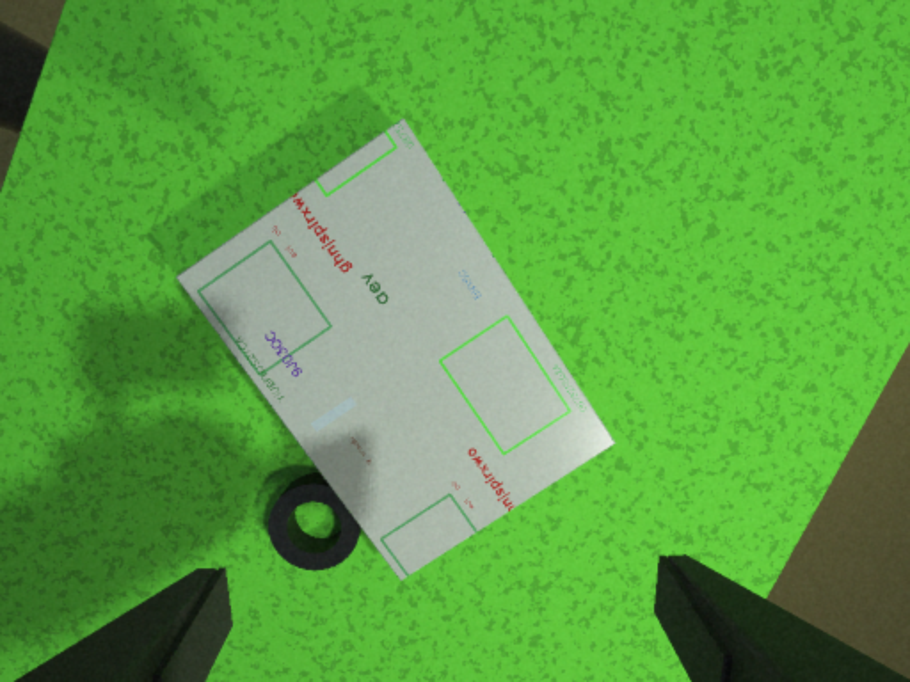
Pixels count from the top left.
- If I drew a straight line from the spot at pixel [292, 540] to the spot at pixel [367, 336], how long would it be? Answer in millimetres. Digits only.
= 139
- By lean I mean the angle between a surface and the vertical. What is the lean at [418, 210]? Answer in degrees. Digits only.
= 90
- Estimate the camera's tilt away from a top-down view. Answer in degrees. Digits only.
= 8
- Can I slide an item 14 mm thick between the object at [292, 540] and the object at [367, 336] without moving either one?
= no
